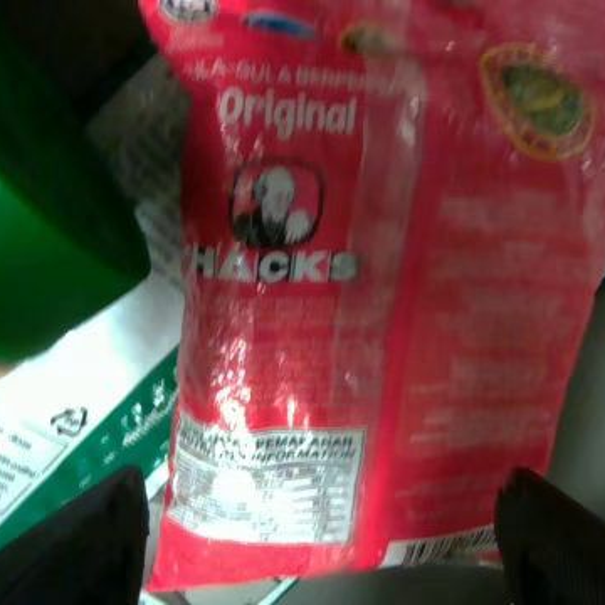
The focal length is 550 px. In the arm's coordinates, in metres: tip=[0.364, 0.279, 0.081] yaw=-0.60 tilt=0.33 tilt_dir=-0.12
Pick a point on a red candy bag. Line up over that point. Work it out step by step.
Red candy bag: pixel (412, 126)
Spot straight below the gripper: (284, 434)
Error right in the image ~ 0.024 m
Error up in the image ~ 0.061 m
Image right, in the arm's axes = (cos(yaw), sin(yaw)) = (cos(-0.60), sin(-0.60)) = (0.825, -0.565)
Image up, in the arm's axes = (-sin(yaw), cos(yaw)) = (0.565, 0.825)
Move = error right * image right + error up * image up = 0.024 * (0.825, -0.565) + 0.061 * (0.565, 0.825) = (0.054, 0.037) m
New position = tip + move = (0.364, 0.279) + (0.054, 0.037) = (0.418, 0.316) m
Distance to move = sqrt(0.054**2 + 0.037**2) = 0.065 m
Lined up already (within 0.02 m)? 0.065 >= 0.02, so no
